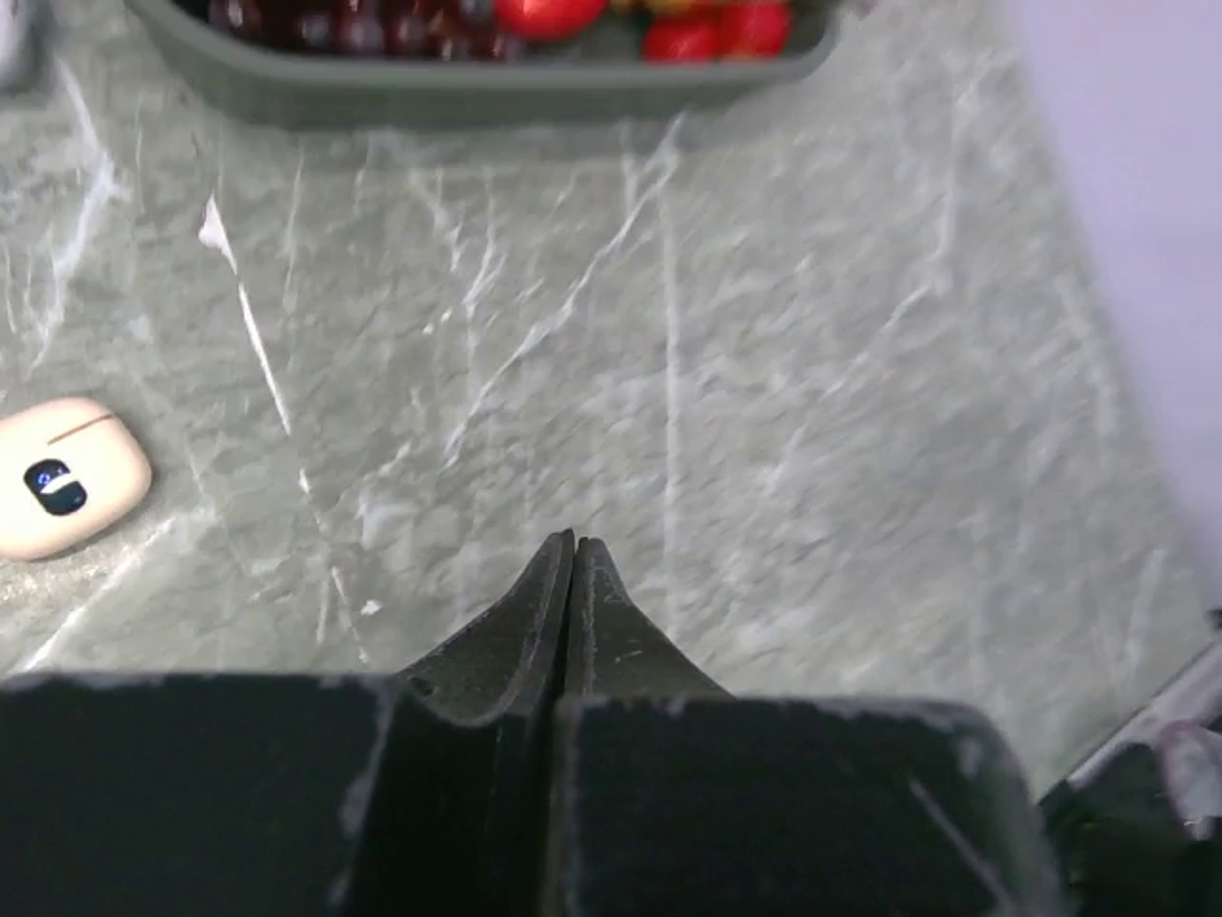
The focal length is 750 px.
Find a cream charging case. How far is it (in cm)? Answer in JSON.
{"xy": [73, 469], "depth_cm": 24.0}
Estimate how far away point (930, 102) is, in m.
0.523
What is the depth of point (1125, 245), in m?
0.589
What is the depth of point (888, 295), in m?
0.469
